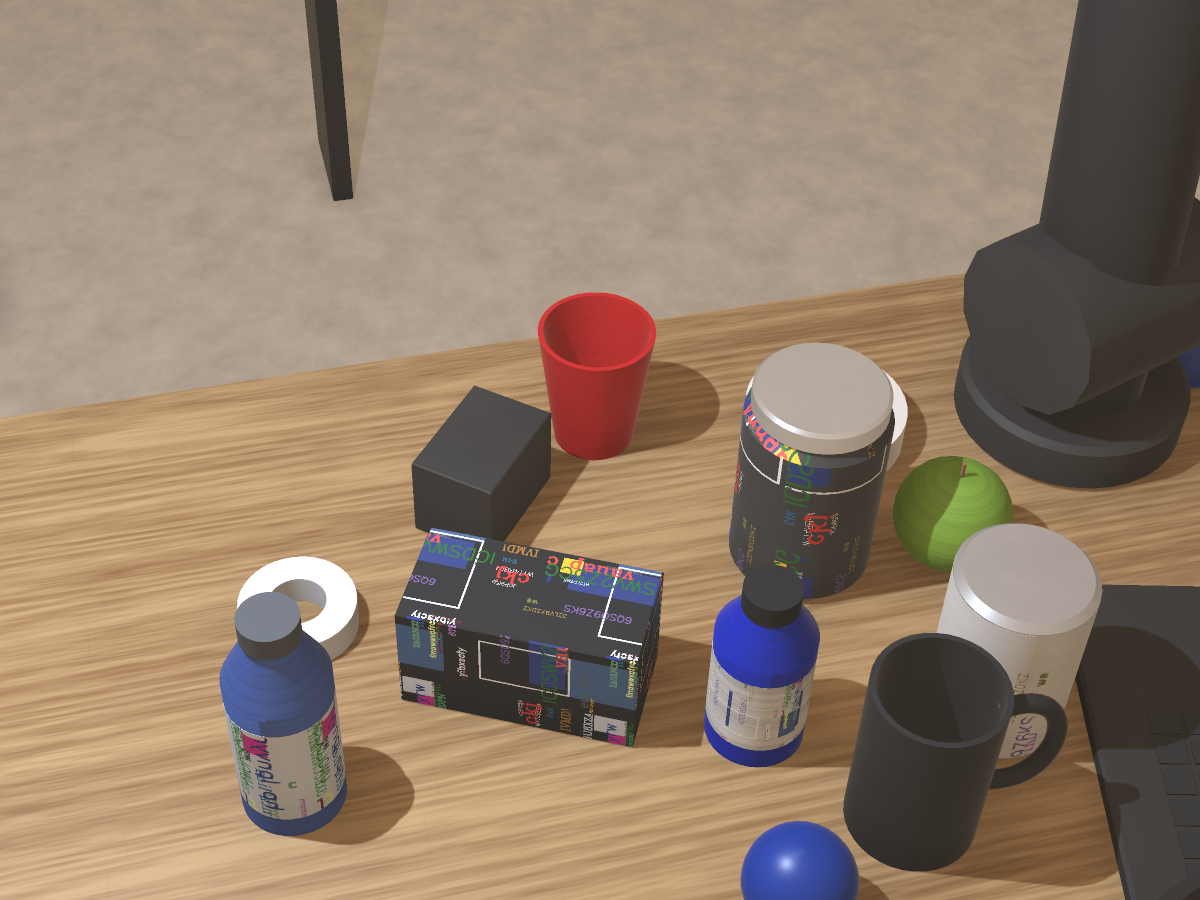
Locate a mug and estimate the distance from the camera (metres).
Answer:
[927, 781], 0.871 metres

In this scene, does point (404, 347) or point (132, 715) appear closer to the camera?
point (132, 715)

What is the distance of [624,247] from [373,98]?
55.3 cm

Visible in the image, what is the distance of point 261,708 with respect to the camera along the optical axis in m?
0.860

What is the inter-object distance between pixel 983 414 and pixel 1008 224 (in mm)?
1792

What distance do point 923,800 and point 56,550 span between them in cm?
51.1

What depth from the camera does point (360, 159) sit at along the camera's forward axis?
9.548 ft

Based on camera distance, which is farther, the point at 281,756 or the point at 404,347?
the point at 404,347

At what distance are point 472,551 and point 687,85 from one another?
7.275ft

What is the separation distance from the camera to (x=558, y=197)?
2855 millimetres

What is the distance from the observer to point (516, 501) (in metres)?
1.070

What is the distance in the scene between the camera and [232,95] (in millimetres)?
3024

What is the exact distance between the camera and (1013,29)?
10.589ft

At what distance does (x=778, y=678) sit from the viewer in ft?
3.002

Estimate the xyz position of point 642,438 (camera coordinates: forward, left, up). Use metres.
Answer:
(1.138, -0.026, 0.007)

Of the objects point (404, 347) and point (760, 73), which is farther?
point (760, 73)

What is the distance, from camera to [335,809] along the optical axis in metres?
0.936

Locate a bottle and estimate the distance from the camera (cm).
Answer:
(761, 670), 91.2 cm

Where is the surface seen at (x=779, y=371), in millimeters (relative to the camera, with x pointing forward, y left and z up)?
(990, -96, 42)
